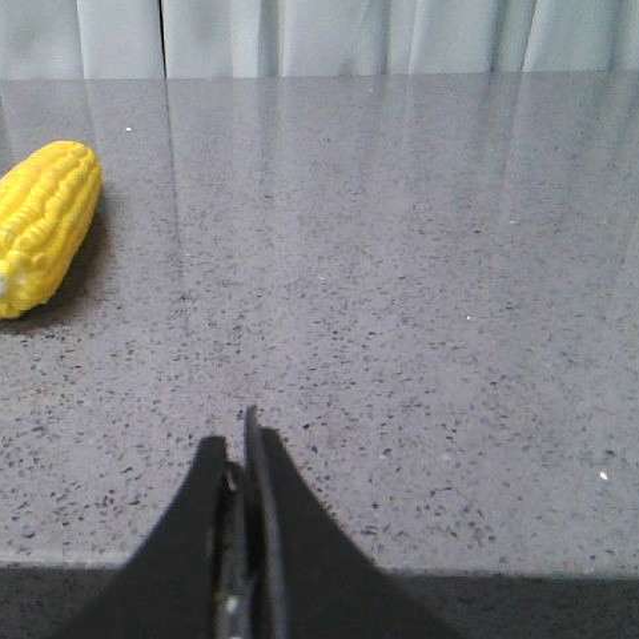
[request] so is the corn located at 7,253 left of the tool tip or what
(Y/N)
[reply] Y
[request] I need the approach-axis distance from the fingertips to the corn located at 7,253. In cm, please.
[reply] ~15.9 cm
